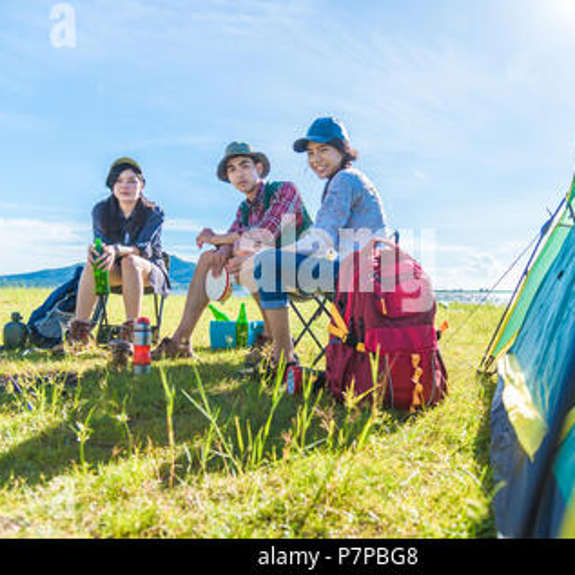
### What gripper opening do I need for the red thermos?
Roughly 0.08 metres.

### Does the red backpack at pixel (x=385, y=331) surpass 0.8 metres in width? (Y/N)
N

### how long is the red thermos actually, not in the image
0.26 metres.

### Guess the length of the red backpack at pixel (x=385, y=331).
close to 0.70 metres

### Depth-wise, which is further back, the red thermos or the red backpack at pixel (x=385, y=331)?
The red thermos is the farther one.

